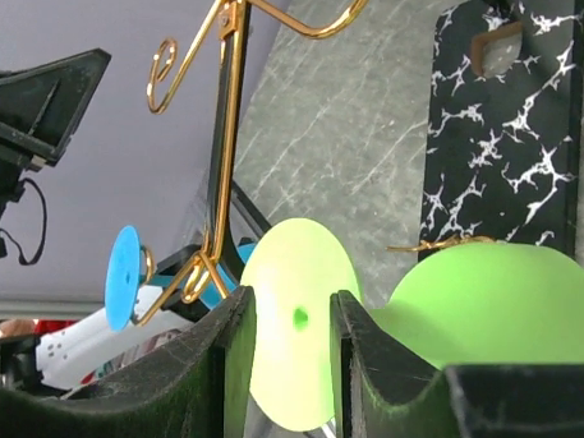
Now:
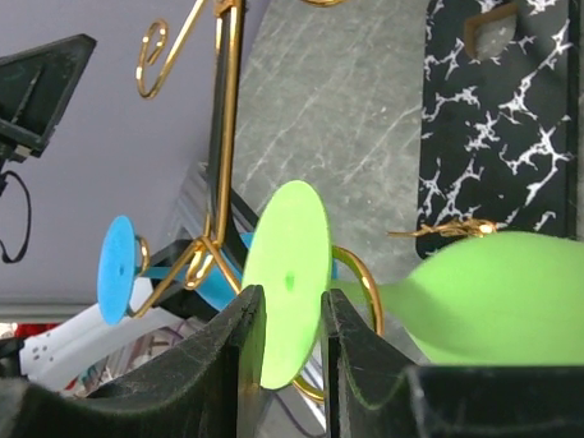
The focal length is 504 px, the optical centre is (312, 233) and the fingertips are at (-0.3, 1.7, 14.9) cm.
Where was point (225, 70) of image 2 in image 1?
[226, 92]
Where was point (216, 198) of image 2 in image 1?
[215, 215]
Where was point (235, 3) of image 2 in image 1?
[238, 27]
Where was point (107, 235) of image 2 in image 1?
[115, 245]
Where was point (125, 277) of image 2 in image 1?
[131, 285]
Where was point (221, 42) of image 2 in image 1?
[224, 64]
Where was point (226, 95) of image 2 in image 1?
[227, 115]
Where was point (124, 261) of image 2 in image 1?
[130, 269]
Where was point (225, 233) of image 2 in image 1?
[222, 249]
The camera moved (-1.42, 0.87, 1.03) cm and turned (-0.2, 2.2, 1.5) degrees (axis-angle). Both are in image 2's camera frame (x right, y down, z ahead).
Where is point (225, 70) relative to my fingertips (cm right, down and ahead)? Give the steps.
Same point in image 1: (226, 92)
Lens distortion: small
Corrected for the turn = (226, 92) rotated by (0.2, -2.2, -1.5) degrees = (202, 92)
Shift in x = 202 - 225 = -23 px
Pixels from centre = 202 - 312 = -110 px
Depth = (focal length * move right - pixels from centre * move ahead) / shift = (504 * (-1.42) - (-110) * 1.03) / (-23) = (-715.68 - (-113.3)) / (-23) = -602.38 / (-23) = 26.2 cm
Right of the camera = (x - centre x) * depth / focal length = (225 - 312) * 26.2 / 504 = -4.5 cm
Down from the camera = (y - centre y) * depth / focal length = (70 - 233) * 26.2 / 504 = -8.5 cm
Offset = (right, down, depth) - fingertips = (-4.5, -8.5, 26.2) - (-0.3, 1.7, 14.9) = (-4.2, -10.2, 11.3) cm
Between the fingers? no
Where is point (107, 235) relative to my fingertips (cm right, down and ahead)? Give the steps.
Same point in image 1: (115, 245)
Lens distortion: small
Corrected for the turn = (115, 245) rotated by (0.2, -2.2, -1.5) degrees = (93, 249)
Shift in x = 93 - 107 = -14 px
Pixels from centre = 93 - 312 = -219 px
Depth = (focal length * move right - pixels from centre * move ahead) / shift = (504 * (-1.42) - (-219) * 1.03) / (-14) = (-715.68 - (-225.57)) / (-14) = -490.11 / (-14) = 35.0 cm
Right of the camera = (x - centre x) * depth / focal length = (107 - 312) * 35.0 / 504 = -14.2 cm
Down from the camera = (y - centre y) * depth / focal length = (235 - 233) * 35.0 / 504 = 0.1 cm
Offset = (right, down, depth) - fingertips = (-14.2, 0.1, 35.0) - (-0.3, 1.7, 14.9) = (-13.9, -1.6, 20.1) cm
Between the fingers? no
